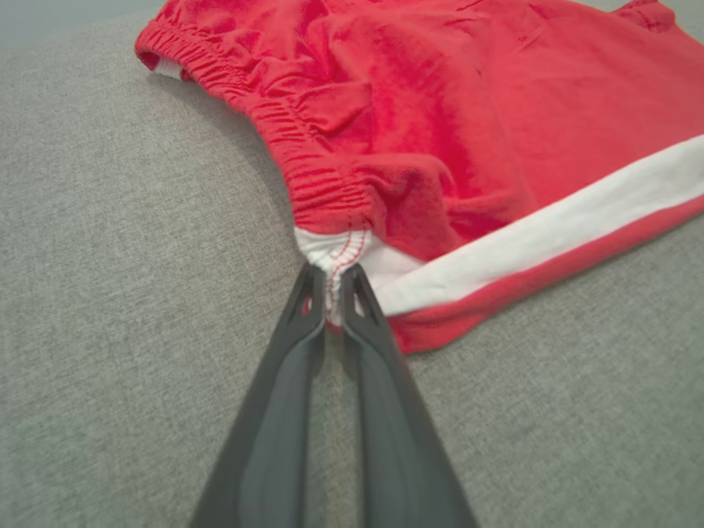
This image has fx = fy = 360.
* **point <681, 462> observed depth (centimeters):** 11.2
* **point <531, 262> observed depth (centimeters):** 12.2
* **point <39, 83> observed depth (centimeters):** 17.9
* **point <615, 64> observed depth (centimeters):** 19.4
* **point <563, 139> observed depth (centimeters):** 16.1
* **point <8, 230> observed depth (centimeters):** 11.9
